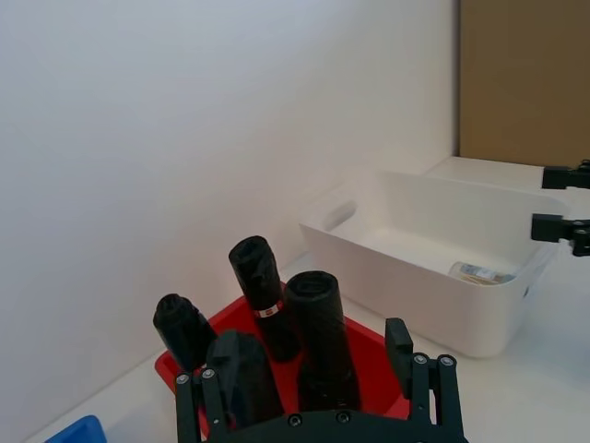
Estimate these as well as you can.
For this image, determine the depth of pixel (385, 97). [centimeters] 68.7 cm
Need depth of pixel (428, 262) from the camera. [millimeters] 552 mm
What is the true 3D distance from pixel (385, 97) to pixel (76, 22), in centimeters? 50.9 cm
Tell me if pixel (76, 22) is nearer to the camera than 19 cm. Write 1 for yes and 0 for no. 0
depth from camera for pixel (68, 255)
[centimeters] 40.3 cm
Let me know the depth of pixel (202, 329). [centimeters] 33.1 cm
